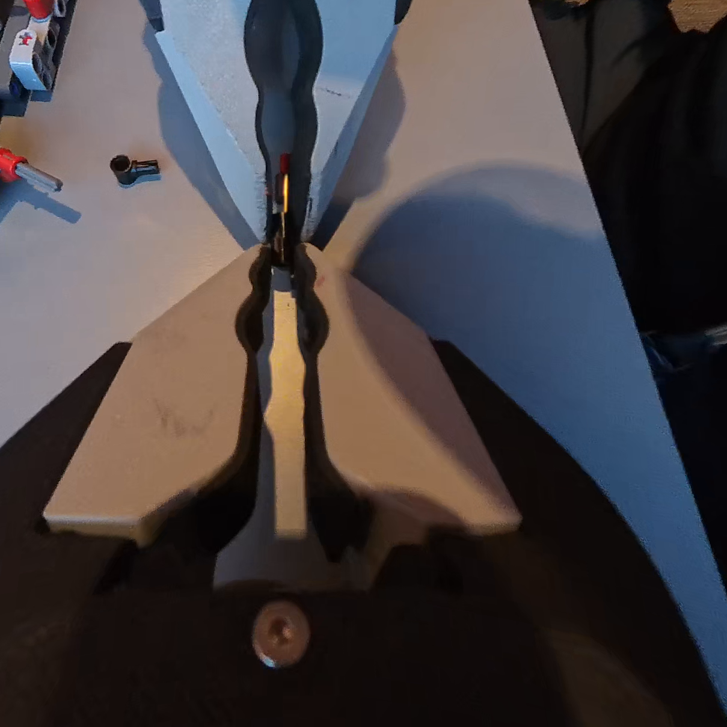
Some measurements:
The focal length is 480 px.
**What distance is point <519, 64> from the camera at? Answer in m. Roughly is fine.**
0.19 m

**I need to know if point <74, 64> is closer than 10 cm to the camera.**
no

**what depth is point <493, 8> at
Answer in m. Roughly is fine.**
0.19 m

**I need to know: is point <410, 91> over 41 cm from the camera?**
no

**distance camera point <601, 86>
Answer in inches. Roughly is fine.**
12 in

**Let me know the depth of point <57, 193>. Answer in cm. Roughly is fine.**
15 cm

